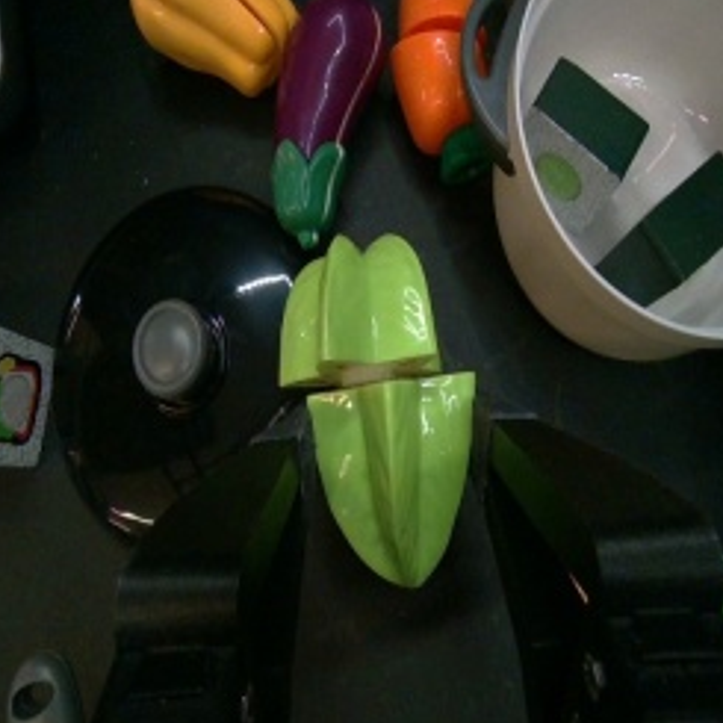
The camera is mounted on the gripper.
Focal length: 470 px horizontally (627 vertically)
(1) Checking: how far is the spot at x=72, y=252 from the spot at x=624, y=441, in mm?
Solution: 225
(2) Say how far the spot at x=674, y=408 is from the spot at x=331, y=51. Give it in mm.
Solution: 166
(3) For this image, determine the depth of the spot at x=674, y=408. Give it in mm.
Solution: 178
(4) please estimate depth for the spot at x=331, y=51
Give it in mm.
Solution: 166
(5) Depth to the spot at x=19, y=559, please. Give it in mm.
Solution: 168
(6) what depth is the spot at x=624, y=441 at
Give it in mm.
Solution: 177
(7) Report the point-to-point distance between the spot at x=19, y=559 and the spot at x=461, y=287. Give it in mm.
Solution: 182
